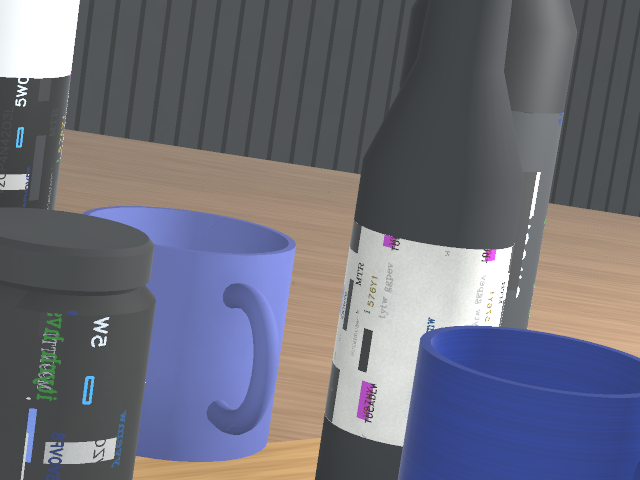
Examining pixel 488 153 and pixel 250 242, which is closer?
pixel 488 153

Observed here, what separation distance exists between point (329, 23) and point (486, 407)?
10.357 ft

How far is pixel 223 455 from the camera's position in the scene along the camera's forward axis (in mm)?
756

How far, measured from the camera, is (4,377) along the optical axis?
577 mm

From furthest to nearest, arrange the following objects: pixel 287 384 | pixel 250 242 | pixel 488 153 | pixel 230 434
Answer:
pixel 287 384 → pixel 250 242 → pixel 230 434 → pixel 488 153

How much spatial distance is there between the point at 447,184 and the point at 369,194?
32mm

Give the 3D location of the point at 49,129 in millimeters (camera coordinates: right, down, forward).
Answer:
(-95, -39, 650)

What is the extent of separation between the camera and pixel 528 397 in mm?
479

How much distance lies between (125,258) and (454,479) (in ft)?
0.48

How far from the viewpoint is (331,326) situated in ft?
3.36

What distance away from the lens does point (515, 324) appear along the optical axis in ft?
2.77

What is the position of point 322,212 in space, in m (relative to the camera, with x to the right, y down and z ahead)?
(0.002, -0.020, 1.384)

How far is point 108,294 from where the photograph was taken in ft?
1.92

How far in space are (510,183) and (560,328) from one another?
45.1 cm

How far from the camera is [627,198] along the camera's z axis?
13.504 ft

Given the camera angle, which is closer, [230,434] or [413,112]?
[413,112]

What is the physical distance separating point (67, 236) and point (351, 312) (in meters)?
0.13

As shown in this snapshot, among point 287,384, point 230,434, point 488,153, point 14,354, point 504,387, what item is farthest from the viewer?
point 287,384

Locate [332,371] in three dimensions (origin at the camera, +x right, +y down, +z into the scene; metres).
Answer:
(0.005, 0.049, 0.694)

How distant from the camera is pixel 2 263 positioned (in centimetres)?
57.5

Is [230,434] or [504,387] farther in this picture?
[230,434]

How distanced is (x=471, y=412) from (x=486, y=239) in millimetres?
185

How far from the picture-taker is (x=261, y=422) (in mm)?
772
